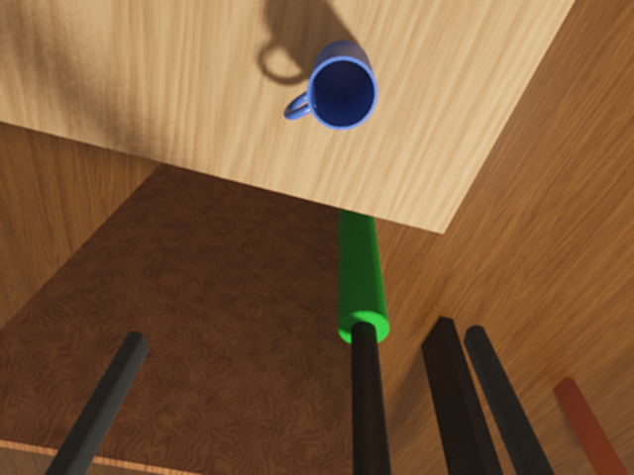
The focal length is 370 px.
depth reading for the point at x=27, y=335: 631mm
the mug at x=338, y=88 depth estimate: 444mm
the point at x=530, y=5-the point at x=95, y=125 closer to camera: The point at x=530, y=5
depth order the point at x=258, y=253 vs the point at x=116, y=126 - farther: The point at x=258, y=253
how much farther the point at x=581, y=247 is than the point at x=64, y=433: 927mm
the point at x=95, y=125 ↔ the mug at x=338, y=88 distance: 320mm
